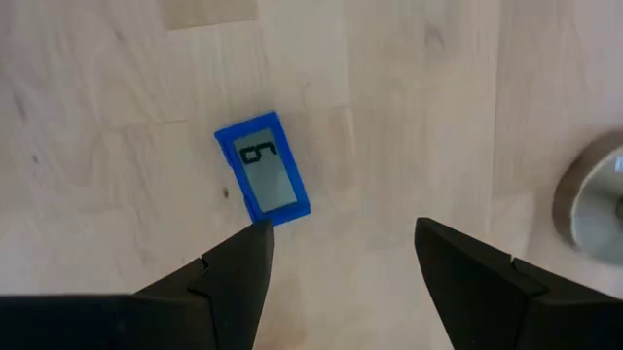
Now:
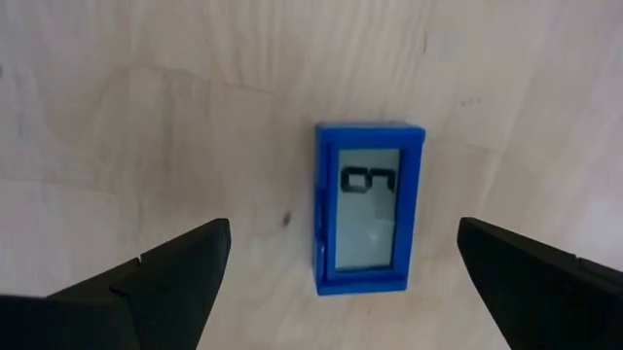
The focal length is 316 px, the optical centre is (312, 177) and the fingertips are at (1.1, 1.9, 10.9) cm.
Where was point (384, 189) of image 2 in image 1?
[270, 154]
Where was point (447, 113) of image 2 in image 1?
[300, 92]
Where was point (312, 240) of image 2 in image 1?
[243, 200]
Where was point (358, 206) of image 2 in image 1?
[259, 170]
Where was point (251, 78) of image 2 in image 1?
[169, 115]
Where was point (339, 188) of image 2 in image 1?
[242, 163]
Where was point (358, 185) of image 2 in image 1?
[253, 157]
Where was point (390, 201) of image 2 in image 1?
[278, 160]
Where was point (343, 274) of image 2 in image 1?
[268, 214]
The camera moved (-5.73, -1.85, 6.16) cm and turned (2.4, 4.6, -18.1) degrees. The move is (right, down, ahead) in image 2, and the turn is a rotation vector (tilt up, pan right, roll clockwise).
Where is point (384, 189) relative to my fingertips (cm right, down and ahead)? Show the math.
In image 1: (270, 154)
Lens distortion: small
With the camera's turn undone = (270, 154) rotated by (-2.4, -4.6, 18.1) degrees = (252, 151)
Disparity in x = 252 − 384 = -132 px
Pixels from centre = 252 − 312 = -60 px
Depth = (focal length × move right − pixels from centre × move ahead) / disparity = (316 × (-5.73) − (-60) × 6.16) / (-132) = (-1810.68 − (-369.6)) / (-132) = -1441.08 / (-132) = 10.9 cm
Right of the camera = (x − centre x) × depth / focal length = (384 − 312) × 10.9 / 316 = 2.5 cm
Down from the camera = (y − centre y) × depth / focal length = (189 − 177) × 10.9 / 316 = 0.4 cm
Offset = (right, down, depth) − fingertips = (2.5, 0.4, 10.9) − (1.1, 1.9, 10.9) = (1.4, -1.5, 0.0) cm
If I closed now, would that point be between the fingertips? maybe
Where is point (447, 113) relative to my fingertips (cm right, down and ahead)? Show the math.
In image 1: (300, 92)
Lens distortion: small
With the camera's turn undone = (300, 92) rotated by (-2.4, -4.6, 18.1) degrees = (300, 102)
Disparity in x = 300 − 447 = -147 px
Pixels from centre = 300 − 312 = -12 px
Depth = (focal length × move right − pixels from centre × move ahead) / disparity = (316 × (-5.73) − (-12) × 6.16) / (-147) = (-1810.68 − (-73.92)) / (-147) = -1736.76 / (-147) = 11.8 cm
Right of the camera = (x − centre x) × depth / focal length = (447 − 312) × 11.8 / 316 = 5.0 cm
Down from the camera = (y − centre y) × depth / focal length = (113 − 177) × 11.8 / 316 = -2.4 cm
Offset = (right, down, depth) − fingertips = (5.0, -2.4, 11.8) − (1.1, 1.9, 10.9) = (3.9, -4.3, 0.9) cm
If I closed now, would that point be between the fingertips? no
